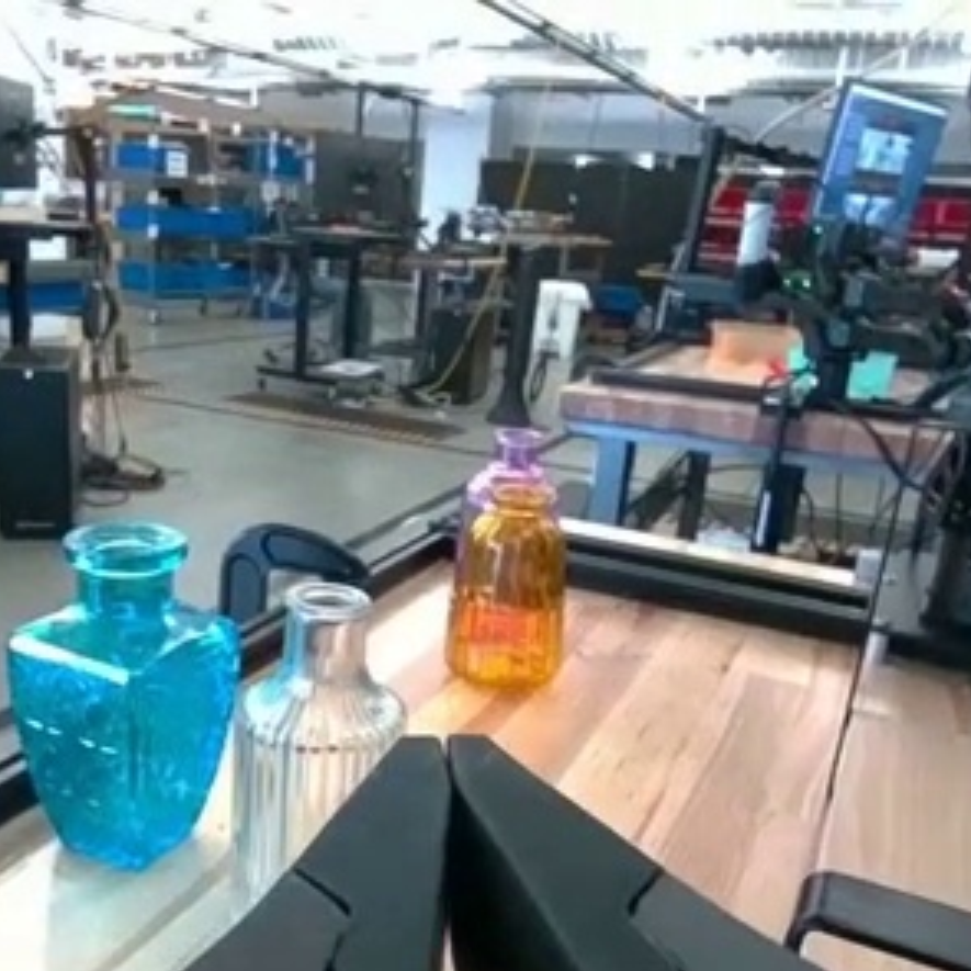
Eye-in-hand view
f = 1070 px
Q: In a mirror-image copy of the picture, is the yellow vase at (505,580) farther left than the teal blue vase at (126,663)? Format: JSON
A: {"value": "yes"}
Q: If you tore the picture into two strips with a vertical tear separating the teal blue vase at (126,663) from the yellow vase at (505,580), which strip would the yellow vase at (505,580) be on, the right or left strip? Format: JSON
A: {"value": "right"}
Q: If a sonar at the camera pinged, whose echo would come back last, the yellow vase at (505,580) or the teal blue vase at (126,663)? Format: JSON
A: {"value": "the yellow vase"}
